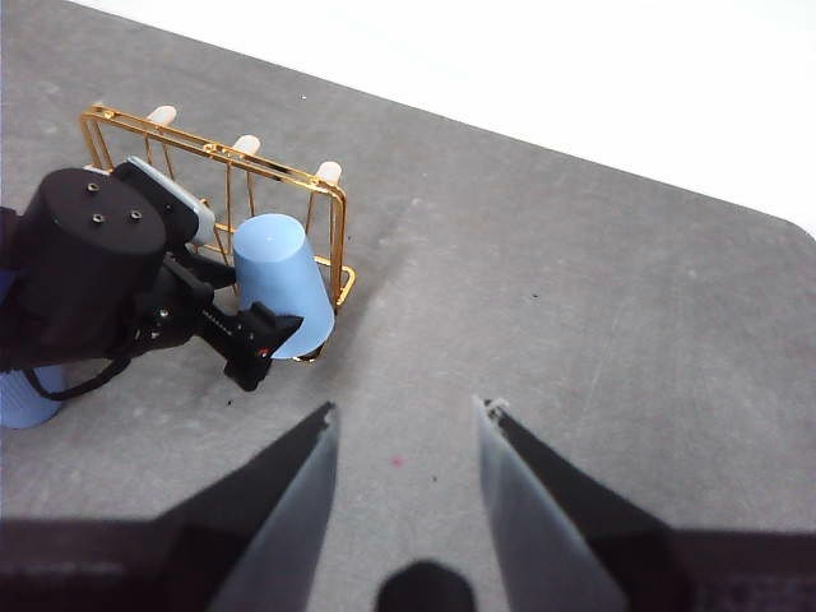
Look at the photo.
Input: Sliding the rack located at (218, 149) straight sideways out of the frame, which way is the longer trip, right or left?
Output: right
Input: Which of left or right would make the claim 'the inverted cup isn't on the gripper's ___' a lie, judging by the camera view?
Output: left
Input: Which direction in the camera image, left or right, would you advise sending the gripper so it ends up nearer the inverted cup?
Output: left
